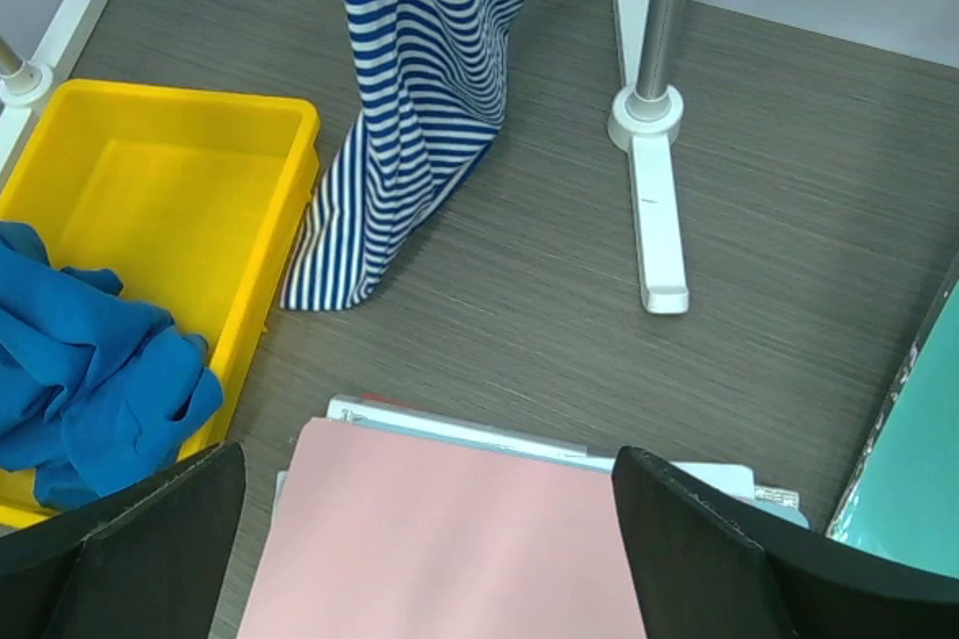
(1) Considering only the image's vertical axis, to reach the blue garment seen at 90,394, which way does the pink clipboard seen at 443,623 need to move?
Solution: up
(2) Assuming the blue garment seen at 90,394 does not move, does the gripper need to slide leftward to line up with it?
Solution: Yes
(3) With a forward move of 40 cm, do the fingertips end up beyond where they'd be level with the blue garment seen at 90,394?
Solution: Yes
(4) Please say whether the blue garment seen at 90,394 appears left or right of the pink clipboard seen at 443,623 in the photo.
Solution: left
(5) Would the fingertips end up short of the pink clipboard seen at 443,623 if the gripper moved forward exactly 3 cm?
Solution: Yes
